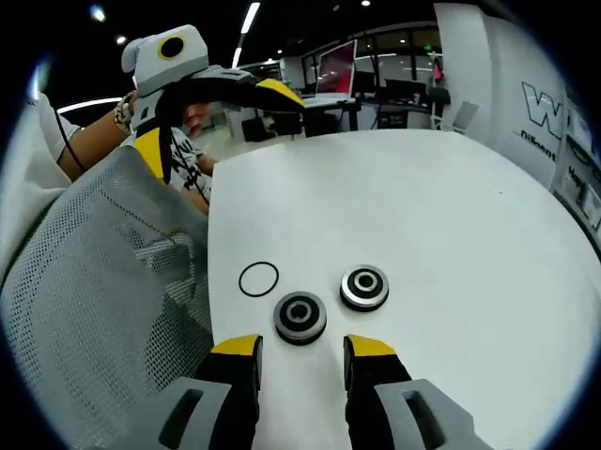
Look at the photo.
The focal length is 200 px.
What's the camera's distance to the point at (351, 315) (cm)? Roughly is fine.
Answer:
about 16 centimeters
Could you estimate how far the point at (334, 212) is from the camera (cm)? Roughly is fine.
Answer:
about 27 centimeters
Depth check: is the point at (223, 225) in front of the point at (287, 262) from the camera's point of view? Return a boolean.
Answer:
false
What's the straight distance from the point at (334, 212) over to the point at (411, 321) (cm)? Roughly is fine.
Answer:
about 17 centimeters
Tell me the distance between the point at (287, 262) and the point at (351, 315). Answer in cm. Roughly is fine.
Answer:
about 9 centimeters
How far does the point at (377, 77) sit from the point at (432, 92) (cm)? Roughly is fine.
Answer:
about 182 centimeters
